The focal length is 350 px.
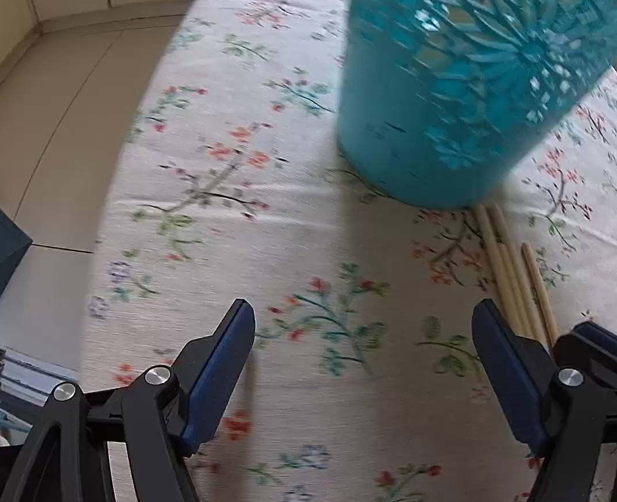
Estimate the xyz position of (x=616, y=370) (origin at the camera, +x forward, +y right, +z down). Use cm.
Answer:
(9.8, 12.2, 5.4)

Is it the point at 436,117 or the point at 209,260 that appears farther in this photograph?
the point at 209,260

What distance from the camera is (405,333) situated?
138 millimetres

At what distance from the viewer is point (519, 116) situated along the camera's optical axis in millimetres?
100

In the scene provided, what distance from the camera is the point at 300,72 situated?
0.20 m

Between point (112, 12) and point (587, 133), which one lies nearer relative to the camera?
point (587, 133)

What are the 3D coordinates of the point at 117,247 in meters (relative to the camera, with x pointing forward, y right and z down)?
(0.141, -0.085, 0.001)

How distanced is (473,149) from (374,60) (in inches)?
2.02

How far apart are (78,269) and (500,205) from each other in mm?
684

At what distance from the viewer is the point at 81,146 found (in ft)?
2.27

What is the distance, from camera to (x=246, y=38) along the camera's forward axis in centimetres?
21.1

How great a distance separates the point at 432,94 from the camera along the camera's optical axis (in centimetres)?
10.6

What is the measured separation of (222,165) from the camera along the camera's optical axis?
0.543 ft

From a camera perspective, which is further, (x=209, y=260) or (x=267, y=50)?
(x=267, y=50)

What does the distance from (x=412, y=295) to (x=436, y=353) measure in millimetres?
27

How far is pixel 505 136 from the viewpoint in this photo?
11.2 centimetres

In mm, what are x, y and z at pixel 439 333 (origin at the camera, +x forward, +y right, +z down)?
(139, 54, 36)

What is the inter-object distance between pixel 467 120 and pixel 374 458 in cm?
12.8

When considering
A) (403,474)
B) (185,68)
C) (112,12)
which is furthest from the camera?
(112,12)

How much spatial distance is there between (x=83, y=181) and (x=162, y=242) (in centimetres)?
68.5

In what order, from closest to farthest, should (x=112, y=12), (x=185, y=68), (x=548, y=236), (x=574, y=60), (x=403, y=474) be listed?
1. (x=574, y=60)
2. (x=403, y=474)
3. (x=548, y=236)
4. (x=185, y=68)
5. (x=112, y=12)

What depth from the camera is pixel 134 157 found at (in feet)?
0.53
